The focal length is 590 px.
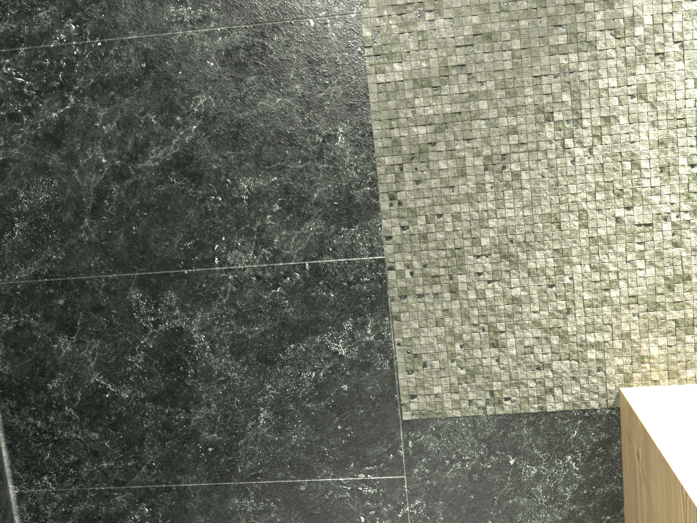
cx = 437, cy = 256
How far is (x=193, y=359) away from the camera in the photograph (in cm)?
147

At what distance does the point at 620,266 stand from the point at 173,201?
1.06 metres

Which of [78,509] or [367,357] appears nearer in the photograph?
[367,357]

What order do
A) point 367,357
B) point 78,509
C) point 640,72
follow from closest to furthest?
point 640,72 < point 367,357 < point 78,509

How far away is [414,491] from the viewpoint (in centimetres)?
147

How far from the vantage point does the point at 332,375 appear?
4.75 ft

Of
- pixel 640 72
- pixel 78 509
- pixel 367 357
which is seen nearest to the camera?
pixel 640 72

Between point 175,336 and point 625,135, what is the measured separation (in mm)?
1166

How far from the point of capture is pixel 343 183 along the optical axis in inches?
54.5

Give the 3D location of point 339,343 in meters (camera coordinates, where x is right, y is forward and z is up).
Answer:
(-0.24, 1.44, -0.21)

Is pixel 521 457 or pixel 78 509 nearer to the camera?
pixel 521 457

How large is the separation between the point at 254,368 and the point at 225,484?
320mm

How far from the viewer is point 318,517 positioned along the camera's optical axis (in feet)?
4.93

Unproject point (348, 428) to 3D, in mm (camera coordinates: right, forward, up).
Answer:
(-219, 1464, -421)

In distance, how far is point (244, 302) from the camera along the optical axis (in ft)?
4.72

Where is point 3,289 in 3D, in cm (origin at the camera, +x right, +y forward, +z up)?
(-108, 148, -8)

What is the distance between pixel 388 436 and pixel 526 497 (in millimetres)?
369

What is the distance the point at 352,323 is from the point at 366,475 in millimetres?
387

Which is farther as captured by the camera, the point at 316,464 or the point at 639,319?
the point at 316,464

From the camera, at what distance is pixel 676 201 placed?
1332 millimetres

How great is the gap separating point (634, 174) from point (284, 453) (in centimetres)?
108

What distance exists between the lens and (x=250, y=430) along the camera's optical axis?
1483mm

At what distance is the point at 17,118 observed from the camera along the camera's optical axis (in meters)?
1.42
